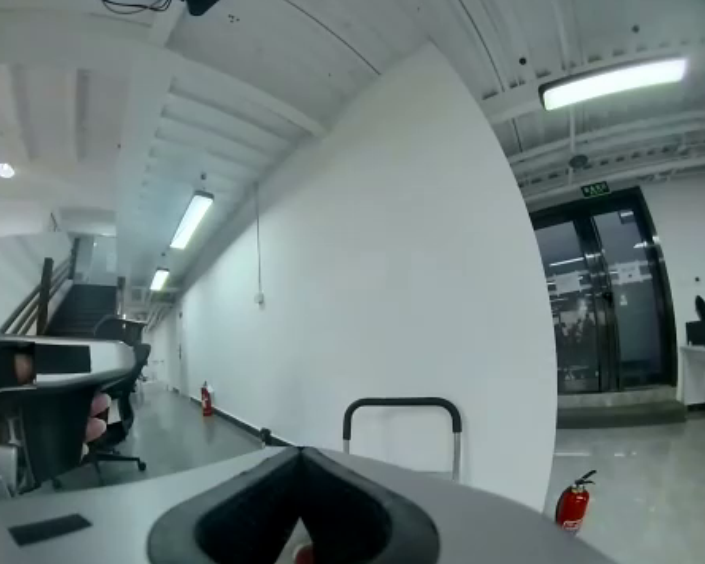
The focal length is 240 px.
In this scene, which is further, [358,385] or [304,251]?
[304,251]

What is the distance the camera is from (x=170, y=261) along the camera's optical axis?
321.1cm

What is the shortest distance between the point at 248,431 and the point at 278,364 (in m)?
0.91

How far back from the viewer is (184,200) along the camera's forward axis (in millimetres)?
2183

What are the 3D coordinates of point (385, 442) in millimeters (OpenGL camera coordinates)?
(188, -780, -1033)

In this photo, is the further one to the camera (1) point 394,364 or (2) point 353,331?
(2) point 353,331

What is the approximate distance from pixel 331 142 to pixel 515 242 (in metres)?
1.35

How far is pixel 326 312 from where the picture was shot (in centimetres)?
144.7

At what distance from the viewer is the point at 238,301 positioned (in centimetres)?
221.2

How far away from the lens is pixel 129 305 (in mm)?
3399

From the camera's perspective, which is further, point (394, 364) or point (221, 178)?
point (221, 178)

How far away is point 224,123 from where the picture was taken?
1575 millimetres

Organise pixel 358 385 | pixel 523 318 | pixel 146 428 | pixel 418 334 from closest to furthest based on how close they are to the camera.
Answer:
1. pixel 523 318
2. pixel 418 334
3. pixel 358 385
4. pixel 146 428

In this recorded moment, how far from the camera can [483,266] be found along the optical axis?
3.137 feet

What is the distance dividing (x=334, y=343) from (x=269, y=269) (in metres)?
0.93

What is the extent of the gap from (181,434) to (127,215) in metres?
2.32

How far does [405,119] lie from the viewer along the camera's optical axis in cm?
128.2

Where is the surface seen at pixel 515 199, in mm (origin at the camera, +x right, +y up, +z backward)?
(656, 348, -912)

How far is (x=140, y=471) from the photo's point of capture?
2.876 ft

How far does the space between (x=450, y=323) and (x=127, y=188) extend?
8.561ft

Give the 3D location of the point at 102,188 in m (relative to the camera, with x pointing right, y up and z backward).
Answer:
(-4.266, 1.952, -2.885)

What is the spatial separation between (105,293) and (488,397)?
5606mm

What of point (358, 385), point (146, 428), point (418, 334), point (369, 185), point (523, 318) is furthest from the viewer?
point (146, 428)
